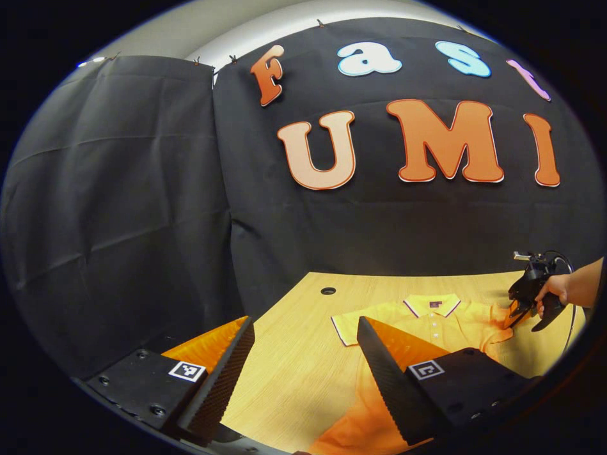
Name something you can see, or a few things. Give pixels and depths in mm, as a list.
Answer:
- orange polo shirt (451,324): 358 mm
- wooden table (291,381): 313 mm

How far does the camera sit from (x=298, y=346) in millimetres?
431

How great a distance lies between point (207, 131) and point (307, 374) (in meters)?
1.064

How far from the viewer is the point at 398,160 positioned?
59.0 cm

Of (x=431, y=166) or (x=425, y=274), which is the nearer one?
(x=431, y=166)

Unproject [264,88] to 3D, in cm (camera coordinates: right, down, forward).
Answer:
(-18.1, -74.3, 73.8)

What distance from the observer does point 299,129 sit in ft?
2.378

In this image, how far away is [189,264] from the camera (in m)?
0.669

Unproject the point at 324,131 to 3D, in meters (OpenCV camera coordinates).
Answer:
(0.078, -0.404, 0.683)

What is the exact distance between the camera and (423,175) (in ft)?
1.827

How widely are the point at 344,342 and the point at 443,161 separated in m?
0.655

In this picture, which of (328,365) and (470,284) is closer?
(328,365)

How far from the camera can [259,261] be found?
33.98 inches

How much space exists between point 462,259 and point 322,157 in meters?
0.671

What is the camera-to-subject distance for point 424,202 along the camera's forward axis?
1.929ft

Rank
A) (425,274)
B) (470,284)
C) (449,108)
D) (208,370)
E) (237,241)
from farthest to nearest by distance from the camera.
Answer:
(237,241), (425,274), (470,284), (449,108), (208,370)

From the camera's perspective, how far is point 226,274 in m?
0.820

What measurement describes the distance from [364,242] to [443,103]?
2.148 feet
